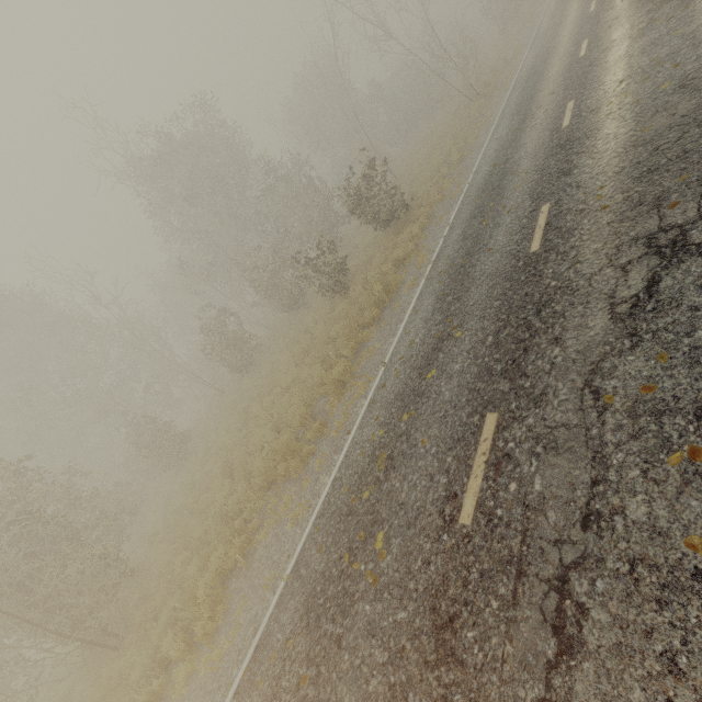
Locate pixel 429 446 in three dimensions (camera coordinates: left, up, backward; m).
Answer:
(-1.20, -1.47, -5.38)

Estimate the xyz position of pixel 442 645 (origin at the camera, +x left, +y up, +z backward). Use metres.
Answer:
(-0.90, -2.89, -3.44)

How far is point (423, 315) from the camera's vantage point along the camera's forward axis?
855 centimetres

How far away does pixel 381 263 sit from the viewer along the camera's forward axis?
15.8m

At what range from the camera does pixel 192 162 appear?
2117cm

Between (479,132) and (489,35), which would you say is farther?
(489,35)

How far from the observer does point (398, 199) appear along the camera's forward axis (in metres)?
15.9

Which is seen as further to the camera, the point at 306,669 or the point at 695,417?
the point at 306,669

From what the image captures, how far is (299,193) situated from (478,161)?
560 inches

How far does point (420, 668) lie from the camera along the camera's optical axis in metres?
3.47

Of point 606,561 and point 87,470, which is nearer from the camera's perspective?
point 606,561

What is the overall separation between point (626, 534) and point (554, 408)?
1496 millimetres

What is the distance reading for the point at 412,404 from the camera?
6.48 metres

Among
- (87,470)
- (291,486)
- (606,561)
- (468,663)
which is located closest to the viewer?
(606,561)

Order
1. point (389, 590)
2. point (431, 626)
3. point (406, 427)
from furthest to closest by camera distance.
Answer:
point (406, 427)
point (389, 590)
point (431, 626)

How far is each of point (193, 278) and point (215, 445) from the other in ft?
39.5

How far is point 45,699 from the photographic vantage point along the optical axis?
11.9m

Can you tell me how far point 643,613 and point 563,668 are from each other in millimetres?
735

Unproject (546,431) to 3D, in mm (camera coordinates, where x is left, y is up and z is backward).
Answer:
(-2247, -925, -4027)

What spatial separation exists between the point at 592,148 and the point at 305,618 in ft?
33.0

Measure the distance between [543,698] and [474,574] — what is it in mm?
1040

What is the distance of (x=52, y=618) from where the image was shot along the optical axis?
10398 mm

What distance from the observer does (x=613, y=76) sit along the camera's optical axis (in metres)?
8.58
